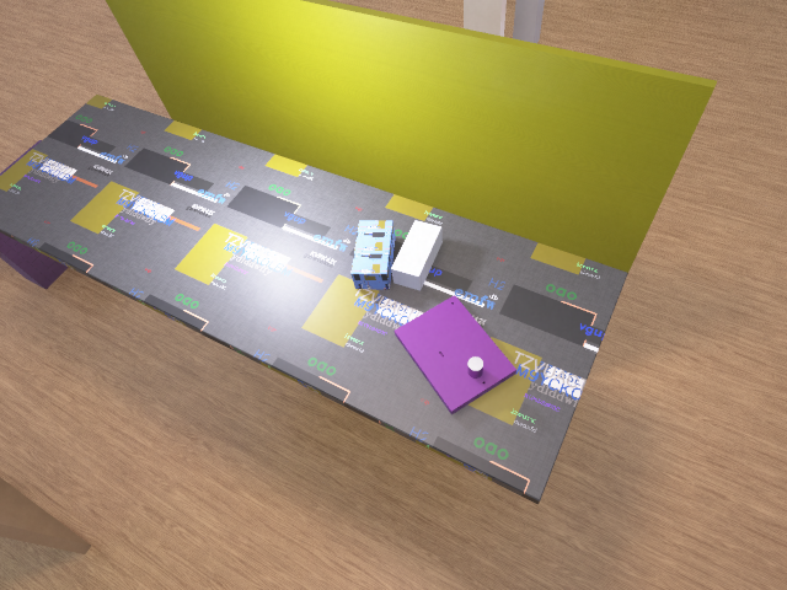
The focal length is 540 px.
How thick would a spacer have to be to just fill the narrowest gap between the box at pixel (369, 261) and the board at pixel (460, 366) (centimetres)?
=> 9.8 centimeters
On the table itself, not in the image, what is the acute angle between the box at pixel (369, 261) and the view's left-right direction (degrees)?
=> 85 degrees
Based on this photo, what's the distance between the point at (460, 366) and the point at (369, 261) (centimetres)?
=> 28.7 centimeters
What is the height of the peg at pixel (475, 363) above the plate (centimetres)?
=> 3.4 centimeters
